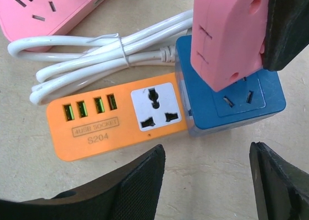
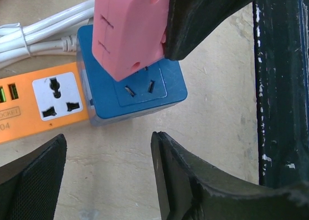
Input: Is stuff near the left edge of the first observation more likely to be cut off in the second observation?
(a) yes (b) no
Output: a
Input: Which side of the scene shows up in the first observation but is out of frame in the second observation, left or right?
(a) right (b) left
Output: b
